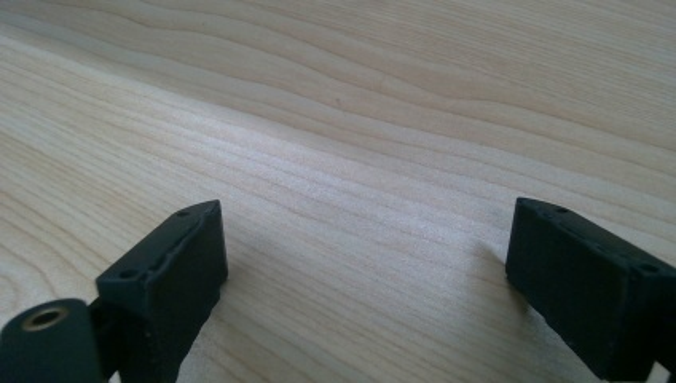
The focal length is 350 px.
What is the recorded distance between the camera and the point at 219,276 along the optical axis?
0.083m

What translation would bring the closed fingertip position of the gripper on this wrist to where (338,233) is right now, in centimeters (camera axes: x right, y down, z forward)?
(-0.8, 0.7, -0.1)

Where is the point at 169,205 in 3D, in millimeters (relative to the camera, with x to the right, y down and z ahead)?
(-56, 5, 116)

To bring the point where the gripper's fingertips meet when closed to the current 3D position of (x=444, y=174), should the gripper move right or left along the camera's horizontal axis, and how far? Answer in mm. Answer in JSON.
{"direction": "right", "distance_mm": 29}

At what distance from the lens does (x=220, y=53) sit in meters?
0.151

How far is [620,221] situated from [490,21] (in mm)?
104

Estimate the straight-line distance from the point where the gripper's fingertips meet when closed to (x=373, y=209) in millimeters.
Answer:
5

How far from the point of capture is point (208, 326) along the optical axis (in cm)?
9.8

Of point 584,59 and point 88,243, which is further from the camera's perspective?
point 584,59

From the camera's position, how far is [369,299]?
0.102 metres

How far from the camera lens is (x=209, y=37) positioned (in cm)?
15.6

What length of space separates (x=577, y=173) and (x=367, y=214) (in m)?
0.078

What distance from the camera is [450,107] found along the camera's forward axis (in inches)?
5.39

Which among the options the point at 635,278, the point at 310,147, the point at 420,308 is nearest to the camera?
the point at 635,278

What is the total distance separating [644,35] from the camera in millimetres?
156

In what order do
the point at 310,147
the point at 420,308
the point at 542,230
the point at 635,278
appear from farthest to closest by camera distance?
1. the point at 310,147
2. the point at 420,308
3. the point at 542,230
4. the point at 635,278

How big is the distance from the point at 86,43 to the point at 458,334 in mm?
189

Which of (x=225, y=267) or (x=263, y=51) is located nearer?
(x=225, y=267)

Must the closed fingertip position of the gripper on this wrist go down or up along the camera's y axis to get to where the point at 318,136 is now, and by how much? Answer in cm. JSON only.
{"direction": "up", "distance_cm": 2.7}

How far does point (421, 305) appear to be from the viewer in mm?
101

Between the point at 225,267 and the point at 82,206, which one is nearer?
the point at 225,267

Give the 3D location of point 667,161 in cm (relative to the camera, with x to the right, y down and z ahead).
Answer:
(12.0, -1.1, 12.5)

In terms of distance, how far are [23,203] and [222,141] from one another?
0.068 metres

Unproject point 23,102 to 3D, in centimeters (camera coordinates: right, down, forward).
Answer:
(-12.5, -3.5, 13.7)

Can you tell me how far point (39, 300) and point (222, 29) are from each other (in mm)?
126

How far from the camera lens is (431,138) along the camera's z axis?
13.0cm

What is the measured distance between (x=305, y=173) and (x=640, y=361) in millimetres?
96
